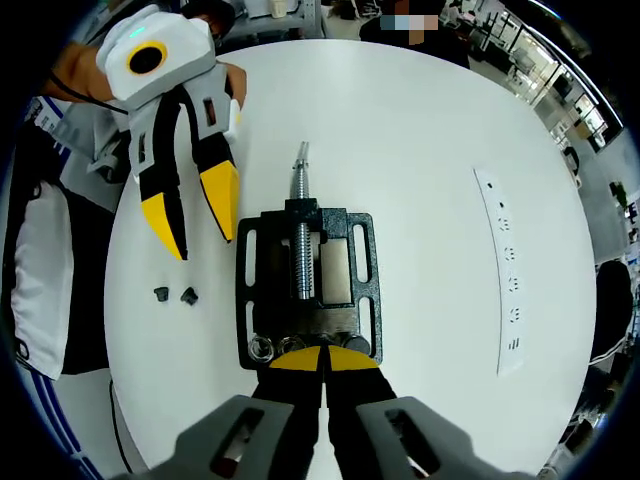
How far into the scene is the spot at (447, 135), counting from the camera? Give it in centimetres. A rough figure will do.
Depth: 26 centimetres.
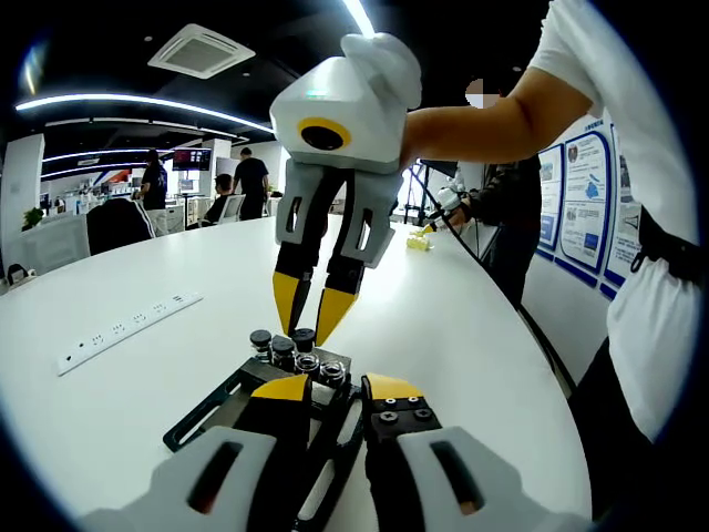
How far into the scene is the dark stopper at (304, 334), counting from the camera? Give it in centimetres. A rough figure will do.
Depth: 17 centimetres.
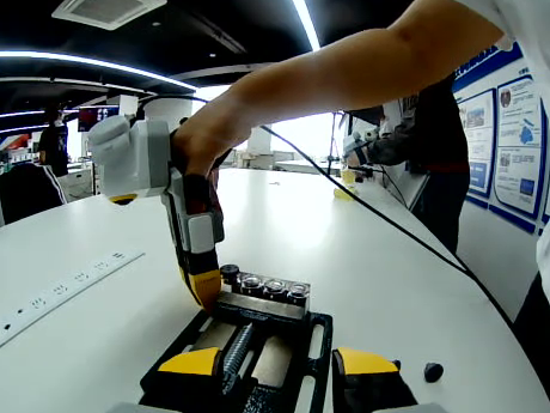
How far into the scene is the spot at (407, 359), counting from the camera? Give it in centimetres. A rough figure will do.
Depth: 18 centimetres.
